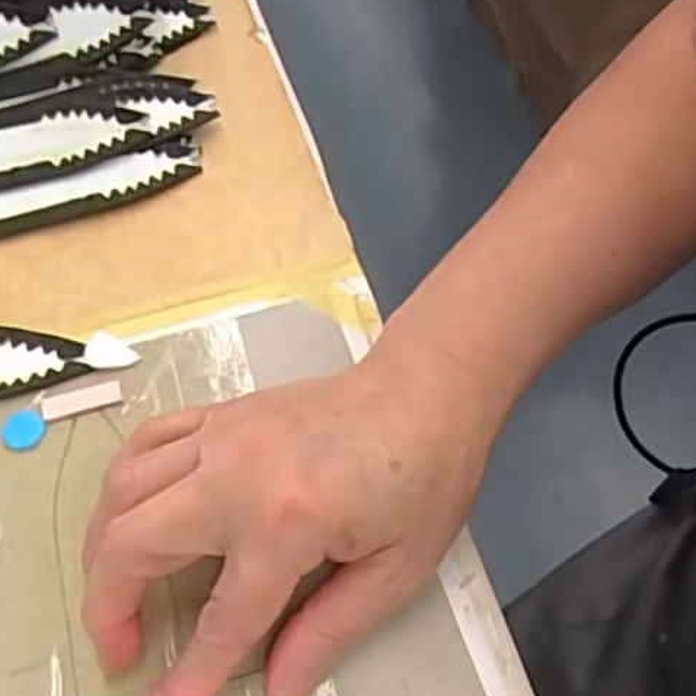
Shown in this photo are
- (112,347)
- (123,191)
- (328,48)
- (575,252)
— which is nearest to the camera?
(575,252)

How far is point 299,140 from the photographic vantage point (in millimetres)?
412

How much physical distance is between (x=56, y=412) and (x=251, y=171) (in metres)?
0.146

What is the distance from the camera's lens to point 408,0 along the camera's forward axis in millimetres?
1947

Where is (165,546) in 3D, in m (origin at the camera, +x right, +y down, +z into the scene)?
(-0.055, 0.060, 0.258)

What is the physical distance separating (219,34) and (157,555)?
0.302 metres

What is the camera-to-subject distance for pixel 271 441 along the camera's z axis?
0.268m

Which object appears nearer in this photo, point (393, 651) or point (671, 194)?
point (393, 651)

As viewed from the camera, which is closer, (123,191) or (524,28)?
(123,191)

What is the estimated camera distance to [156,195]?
15.31 inches

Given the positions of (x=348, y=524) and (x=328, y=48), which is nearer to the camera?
(x=348, y=524)

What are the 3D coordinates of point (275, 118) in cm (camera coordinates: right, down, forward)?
(-3.5, -11.2, 42.0)

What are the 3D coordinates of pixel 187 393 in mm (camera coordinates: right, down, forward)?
(-63, 18, 339)

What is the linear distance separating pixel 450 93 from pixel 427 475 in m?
1.914

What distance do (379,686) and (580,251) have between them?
17.0 centimetres

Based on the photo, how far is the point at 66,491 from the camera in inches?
12.43

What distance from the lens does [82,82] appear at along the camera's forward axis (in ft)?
1.345

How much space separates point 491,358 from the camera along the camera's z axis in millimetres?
293

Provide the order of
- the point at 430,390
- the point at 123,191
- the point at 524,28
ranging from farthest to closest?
1. the point at 524,28
2. the point at 123,191
3. the point at 430,390

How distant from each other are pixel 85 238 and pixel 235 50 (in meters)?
0.143

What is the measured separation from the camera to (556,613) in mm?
477

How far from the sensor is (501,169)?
211.0 centimetres

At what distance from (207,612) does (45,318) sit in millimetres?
158
